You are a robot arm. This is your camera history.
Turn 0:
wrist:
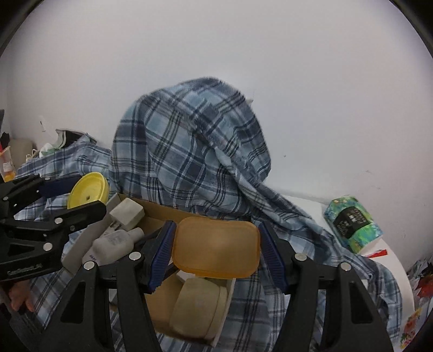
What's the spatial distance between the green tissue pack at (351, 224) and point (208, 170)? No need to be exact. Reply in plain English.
Close to 11 in.
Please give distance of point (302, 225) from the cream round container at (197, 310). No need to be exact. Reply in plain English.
It's about 7 in.
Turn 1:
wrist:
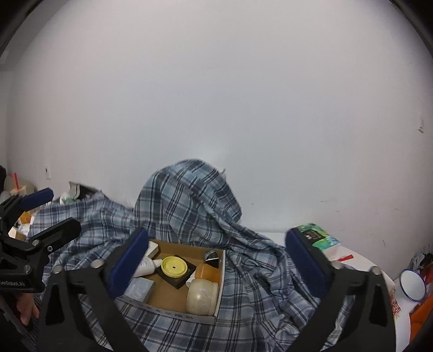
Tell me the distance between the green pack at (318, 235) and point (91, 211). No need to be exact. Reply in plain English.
They're about 26 in apart.
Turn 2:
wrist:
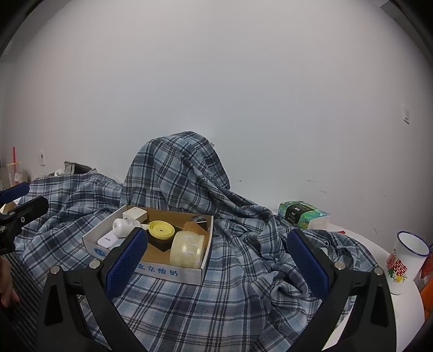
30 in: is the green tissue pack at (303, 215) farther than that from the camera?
No.
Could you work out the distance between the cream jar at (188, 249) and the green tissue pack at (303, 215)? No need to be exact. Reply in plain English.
approx 12 in
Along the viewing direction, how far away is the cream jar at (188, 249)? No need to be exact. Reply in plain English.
9 in from the camera.
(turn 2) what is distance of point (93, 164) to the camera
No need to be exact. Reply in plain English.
It's about 22 in away.
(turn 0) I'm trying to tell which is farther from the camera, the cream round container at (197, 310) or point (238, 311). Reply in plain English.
That would be point (238, 311).
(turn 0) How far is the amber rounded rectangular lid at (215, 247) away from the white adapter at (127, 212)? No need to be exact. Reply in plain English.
~8 in
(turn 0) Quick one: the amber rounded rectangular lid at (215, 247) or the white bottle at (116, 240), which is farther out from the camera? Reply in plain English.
I'd go with the white bottle.
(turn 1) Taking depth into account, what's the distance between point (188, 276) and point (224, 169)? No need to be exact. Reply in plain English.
They're about 12 in apart.
